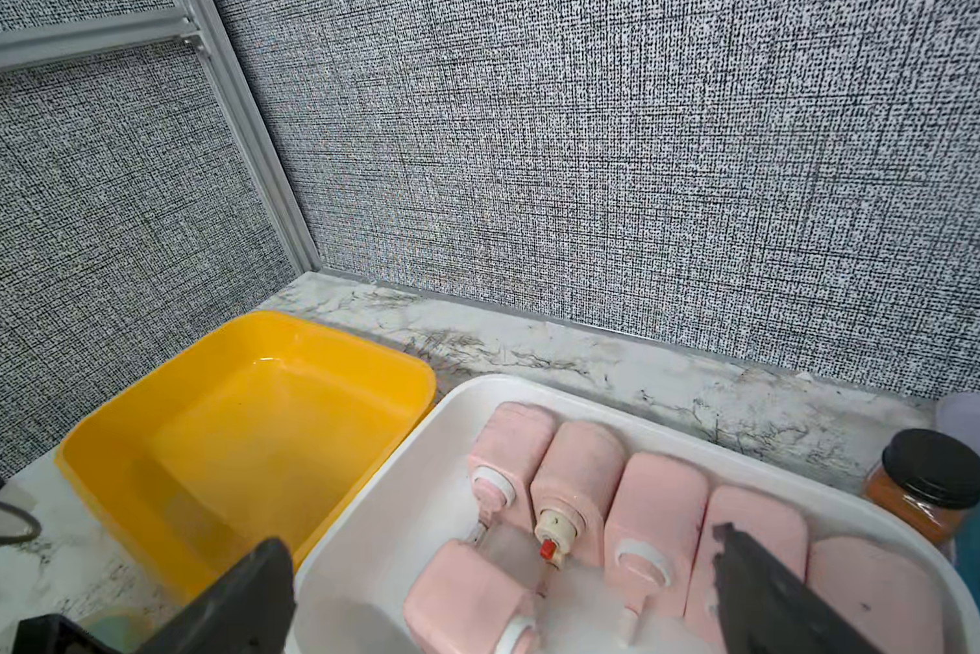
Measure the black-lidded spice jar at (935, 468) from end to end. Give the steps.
Physical size ≈ 5.4 cm
Opposite edges: (901, 519), (955, 440)
Size in pixels = √((955 - 901)² + (519 - 440)²) = 96 px
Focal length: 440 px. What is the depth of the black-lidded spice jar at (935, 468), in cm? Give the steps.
Distance from the camera = focal length · physical size / size in pixels = 440 · 5.4 / 96 = 24.8 cm
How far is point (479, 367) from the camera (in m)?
0.557
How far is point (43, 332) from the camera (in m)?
0.602
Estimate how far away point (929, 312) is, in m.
0.402
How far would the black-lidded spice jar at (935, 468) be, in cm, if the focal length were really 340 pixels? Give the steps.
Distance from the camera = focal length · physical size / size in pixels = 340 · 5.4 / 96 = 19.1 cm
